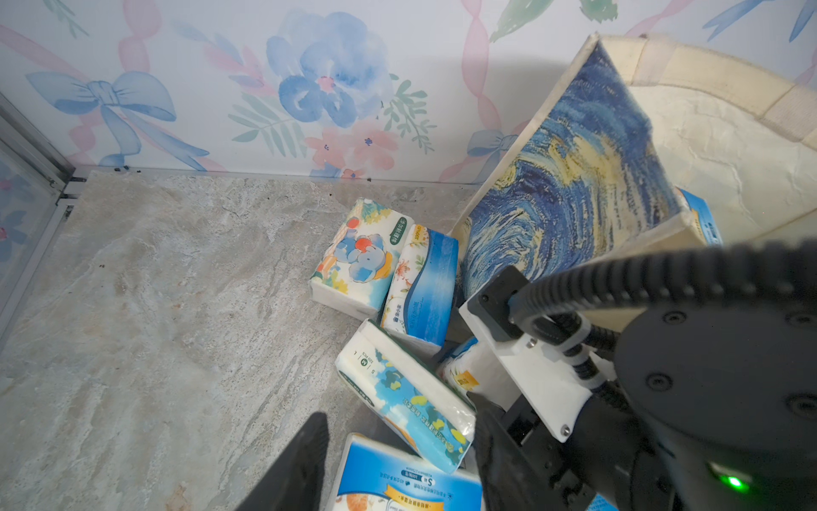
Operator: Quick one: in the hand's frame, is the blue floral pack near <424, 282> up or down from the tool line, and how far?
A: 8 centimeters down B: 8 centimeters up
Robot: A
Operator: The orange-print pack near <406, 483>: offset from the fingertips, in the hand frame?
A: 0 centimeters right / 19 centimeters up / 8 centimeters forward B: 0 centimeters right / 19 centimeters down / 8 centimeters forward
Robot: B
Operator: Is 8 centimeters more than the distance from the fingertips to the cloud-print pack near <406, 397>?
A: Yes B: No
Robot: B
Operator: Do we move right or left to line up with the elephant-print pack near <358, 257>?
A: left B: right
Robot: A
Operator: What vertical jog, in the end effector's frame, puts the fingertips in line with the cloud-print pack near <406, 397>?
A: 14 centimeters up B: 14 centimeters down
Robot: B
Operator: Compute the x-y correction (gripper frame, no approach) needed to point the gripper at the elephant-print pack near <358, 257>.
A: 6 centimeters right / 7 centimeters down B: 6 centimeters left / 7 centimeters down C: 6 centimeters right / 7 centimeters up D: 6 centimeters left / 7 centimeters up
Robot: B
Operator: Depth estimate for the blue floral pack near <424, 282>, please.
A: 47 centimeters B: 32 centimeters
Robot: B
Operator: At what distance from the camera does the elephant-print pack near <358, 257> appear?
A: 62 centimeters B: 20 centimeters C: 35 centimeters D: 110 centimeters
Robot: C
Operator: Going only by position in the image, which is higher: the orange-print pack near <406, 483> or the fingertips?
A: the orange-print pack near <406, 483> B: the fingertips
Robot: B
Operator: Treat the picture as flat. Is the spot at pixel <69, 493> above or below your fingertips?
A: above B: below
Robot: B
